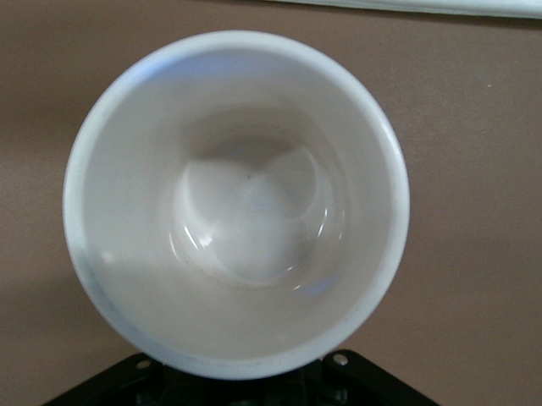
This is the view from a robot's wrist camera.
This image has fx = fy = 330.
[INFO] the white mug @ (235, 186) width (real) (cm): 9
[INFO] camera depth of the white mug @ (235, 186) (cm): 17
